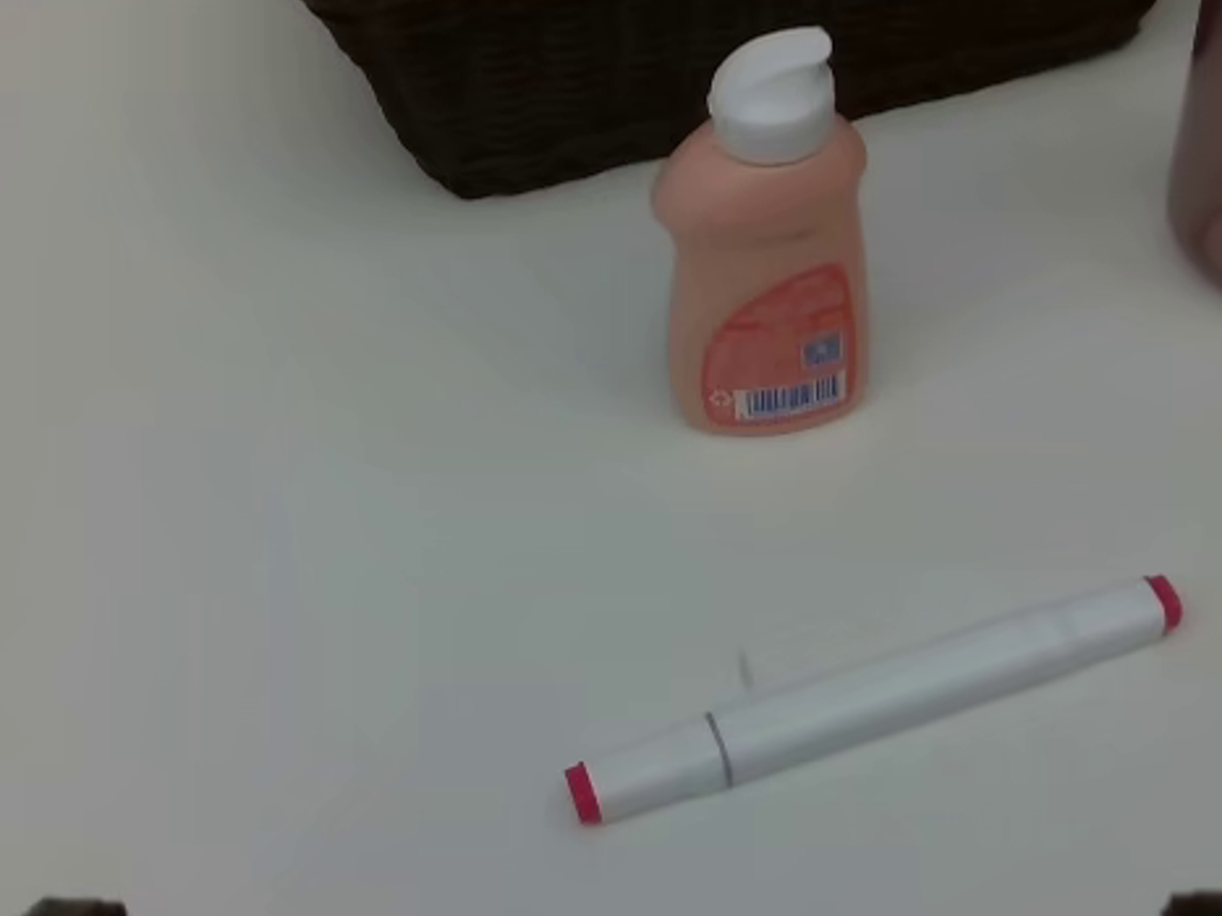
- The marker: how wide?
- It measures about 0.7 inches.
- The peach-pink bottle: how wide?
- It measures about 2.0 inches.
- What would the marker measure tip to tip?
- Somewhere around 6.2 inches.
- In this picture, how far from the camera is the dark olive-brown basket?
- About 18.5 inches.
